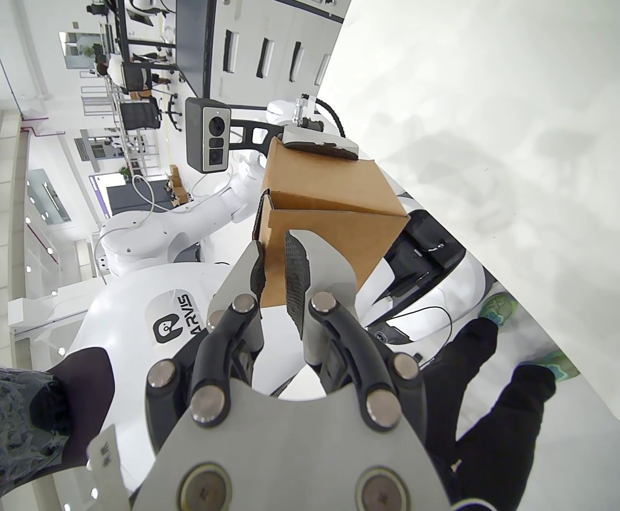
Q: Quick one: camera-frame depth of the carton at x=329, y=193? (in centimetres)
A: 14 centimetres
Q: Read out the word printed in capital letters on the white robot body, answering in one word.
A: JARVIS
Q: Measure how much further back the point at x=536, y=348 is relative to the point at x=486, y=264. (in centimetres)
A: 48 centimetres
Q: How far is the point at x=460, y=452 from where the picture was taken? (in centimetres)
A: 56 centimetres
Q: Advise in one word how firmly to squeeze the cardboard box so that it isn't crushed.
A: Gently
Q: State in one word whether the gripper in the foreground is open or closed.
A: Open
